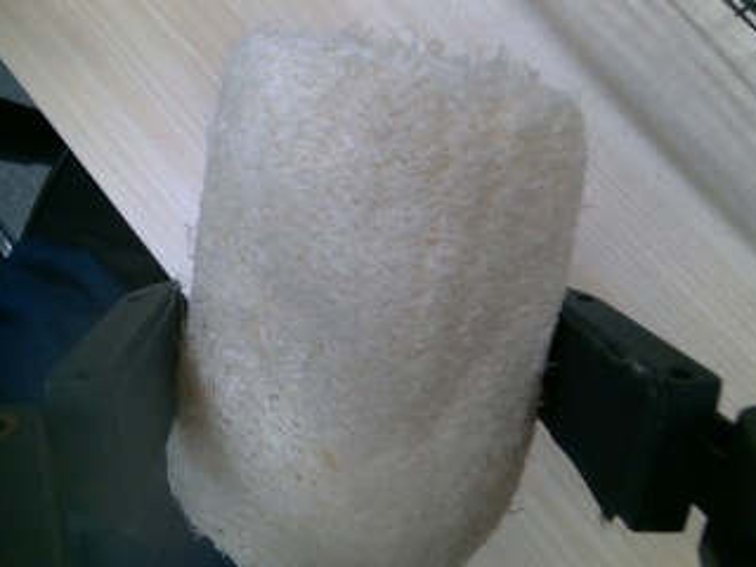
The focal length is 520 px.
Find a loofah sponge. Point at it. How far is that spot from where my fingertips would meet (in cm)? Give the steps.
Where the fingertips would meet: pixel (346, 313), depth ≈ 11.2 cm
Loofah sponge: pixel (393, 194), depth ≈ 6.3 cm
Ahead = object depth - fingertip depth = 6.3 - 11.2 = -4.9 cm
Right of the fingertips ≈ 0.2 cm
Down from the fingertips ≈ -1.7 cm
Total distance = sqrt(ahead^2 + right^2 + down^2) = sqrt((-4.9)^2 + 0.2^2 + (-1.7)^2) = 5.2 cm
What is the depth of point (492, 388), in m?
0.07
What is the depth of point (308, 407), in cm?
7.3
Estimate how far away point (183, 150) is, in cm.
23.2
